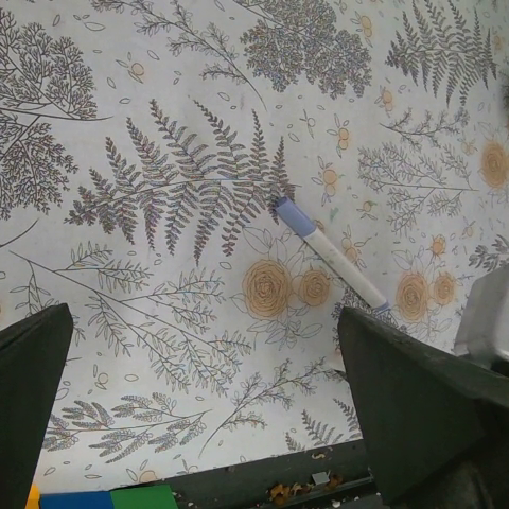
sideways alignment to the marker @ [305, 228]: Right: 6.7 cm.
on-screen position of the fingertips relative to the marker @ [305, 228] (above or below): Below.
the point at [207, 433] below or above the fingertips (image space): Below.
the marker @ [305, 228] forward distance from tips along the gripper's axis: 13.3 cm.
